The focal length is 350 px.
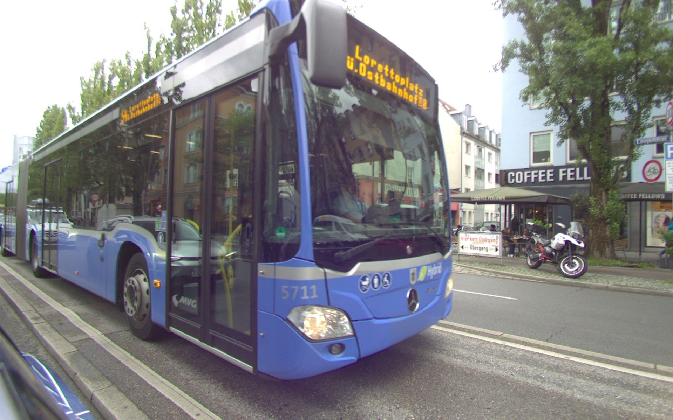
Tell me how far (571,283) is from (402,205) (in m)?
6.67

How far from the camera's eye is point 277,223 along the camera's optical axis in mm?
2402

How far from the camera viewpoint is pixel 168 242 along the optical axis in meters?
3.70

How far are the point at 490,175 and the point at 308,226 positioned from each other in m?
52.5

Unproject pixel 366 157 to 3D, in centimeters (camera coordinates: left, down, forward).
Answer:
(-47, -68, 471)

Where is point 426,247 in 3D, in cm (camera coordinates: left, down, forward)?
(-110, 44, 405)

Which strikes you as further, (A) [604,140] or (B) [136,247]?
(A) [604,140]

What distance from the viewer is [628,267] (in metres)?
11.0

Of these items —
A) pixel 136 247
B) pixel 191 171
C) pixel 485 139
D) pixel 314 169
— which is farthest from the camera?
pixel 485 139

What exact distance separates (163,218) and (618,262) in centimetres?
1404

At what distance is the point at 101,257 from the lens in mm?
4513

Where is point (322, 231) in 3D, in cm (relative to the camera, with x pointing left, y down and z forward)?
(7, 17, 276)

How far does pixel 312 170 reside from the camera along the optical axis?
16.9ft

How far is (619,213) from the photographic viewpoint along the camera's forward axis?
12.1 m

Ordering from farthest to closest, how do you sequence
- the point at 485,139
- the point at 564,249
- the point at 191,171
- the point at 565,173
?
the point at 485,139
the point at 565,173
the point at 564,249
the point at 191,171

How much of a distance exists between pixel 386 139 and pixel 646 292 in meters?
7.61

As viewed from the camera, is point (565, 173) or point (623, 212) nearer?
point (623, 212)

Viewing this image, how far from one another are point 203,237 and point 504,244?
34.1 feet

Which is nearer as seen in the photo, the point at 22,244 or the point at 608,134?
the point at 22,244

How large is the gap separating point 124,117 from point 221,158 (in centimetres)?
250

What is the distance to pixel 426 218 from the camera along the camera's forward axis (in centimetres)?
406

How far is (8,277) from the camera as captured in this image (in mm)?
7971

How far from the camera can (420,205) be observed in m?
4.15
